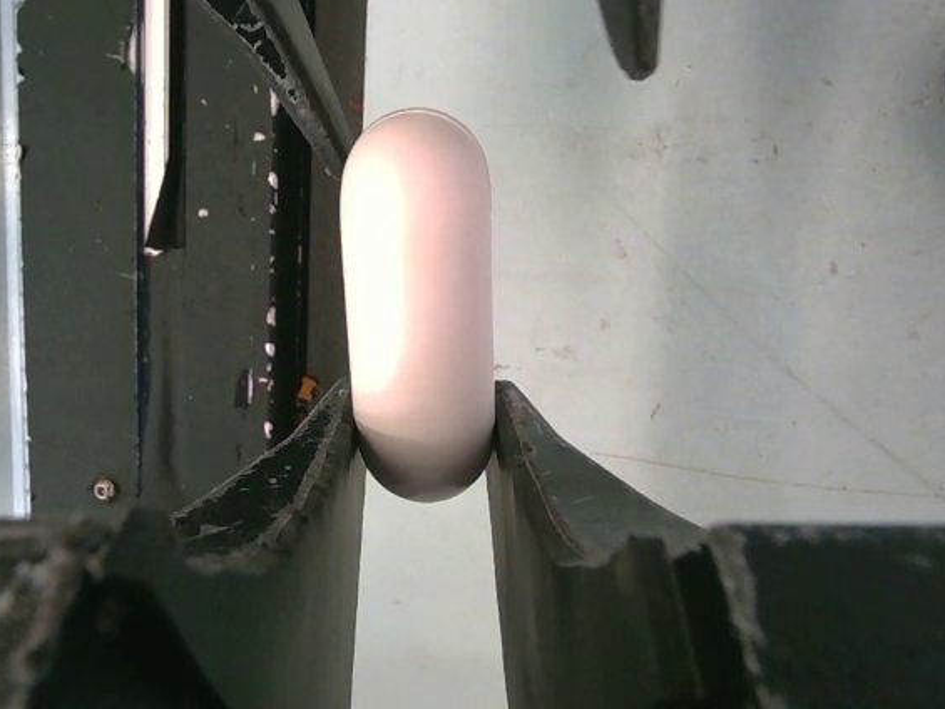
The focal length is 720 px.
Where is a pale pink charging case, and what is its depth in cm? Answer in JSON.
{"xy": [418, 275], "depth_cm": 10.8}
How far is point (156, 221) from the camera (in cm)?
29.4
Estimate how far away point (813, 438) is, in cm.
24.5
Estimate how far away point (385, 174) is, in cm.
10.8
